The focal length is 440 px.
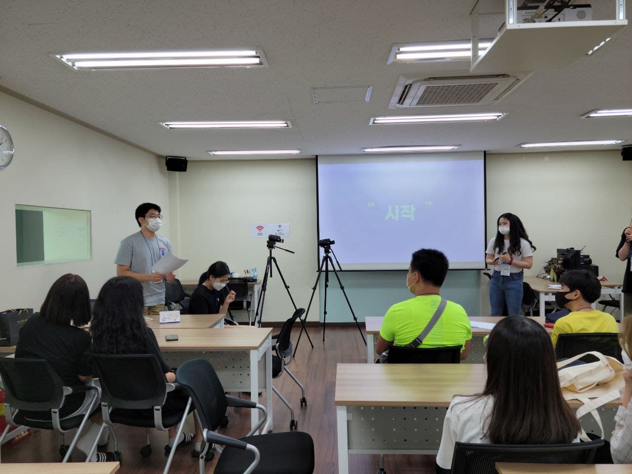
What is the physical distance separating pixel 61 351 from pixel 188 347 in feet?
2.39

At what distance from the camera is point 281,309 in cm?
705

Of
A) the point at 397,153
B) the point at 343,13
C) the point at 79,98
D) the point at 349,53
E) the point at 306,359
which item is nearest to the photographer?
the point at 343,13

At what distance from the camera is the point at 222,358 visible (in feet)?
10.6

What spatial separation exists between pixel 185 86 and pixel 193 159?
3796mm

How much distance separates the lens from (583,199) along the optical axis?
6789 mm

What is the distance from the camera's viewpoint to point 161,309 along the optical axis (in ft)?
13.8

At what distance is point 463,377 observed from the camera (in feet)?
7.22

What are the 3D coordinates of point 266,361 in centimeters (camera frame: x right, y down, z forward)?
(-37, 93, 330)

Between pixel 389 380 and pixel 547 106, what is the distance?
3.27 meters

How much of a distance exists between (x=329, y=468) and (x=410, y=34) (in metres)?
2.65

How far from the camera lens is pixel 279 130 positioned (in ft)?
16.2

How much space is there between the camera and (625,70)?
10.3 feet

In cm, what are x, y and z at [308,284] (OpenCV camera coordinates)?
(-11, 75, 703)

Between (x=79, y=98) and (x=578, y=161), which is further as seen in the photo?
(x=578, y=161)

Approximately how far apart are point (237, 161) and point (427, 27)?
16.3 ft

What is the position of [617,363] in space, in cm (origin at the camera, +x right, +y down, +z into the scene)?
(147, 61, 215)

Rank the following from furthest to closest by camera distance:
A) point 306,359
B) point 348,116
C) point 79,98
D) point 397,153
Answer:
point 397,153, point 306,359, point 348,116, point 79,98

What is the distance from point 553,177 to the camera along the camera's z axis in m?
6.82

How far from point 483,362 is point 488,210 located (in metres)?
3.88

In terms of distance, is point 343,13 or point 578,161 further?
point 578,161

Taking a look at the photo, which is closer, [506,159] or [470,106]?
[470,106]

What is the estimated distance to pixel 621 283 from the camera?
20.9 feet
